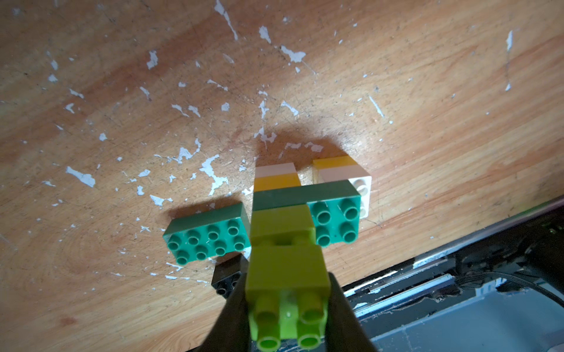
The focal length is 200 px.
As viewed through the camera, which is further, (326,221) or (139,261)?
(139,261)

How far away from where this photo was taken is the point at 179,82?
0.131 meters

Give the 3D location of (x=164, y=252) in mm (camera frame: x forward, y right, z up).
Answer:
(187, -114, -72)

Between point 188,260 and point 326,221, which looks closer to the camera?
point 326,221

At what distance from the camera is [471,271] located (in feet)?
0.799

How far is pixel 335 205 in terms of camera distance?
11.9cm

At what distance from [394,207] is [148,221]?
22.9cm

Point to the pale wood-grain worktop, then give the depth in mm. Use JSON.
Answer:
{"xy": [122, 91], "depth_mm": 129}

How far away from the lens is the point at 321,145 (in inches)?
6.34

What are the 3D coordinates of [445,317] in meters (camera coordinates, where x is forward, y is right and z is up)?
(0.296, 0.240, -0.206)

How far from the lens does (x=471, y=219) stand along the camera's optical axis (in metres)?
0.217

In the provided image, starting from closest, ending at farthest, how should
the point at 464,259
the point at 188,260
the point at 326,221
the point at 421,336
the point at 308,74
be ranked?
the point at 326,221
the point at 308,74
the point at 188,260
the point at 464,259
the point at 421,336

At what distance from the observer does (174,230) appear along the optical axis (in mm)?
158

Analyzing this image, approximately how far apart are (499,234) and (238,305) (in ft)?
1.047

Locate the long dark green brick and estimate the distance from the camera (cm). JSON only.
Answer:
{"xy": [207, 238], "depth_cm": 16.2}

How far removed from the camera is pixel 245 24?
12.3 cm

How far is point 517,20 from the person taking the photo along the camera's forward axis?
0.459ft

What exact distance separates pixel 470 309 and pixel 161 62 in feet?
1.548

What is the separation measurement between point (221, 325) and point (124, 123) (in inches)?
5.51

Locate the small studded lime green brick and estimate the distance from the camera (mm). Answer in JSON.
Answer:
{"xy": [286, 274], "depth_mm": 75}

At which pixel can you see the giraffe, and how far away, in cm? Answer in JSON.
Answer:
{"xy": [335, 220], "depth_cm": 12.4}
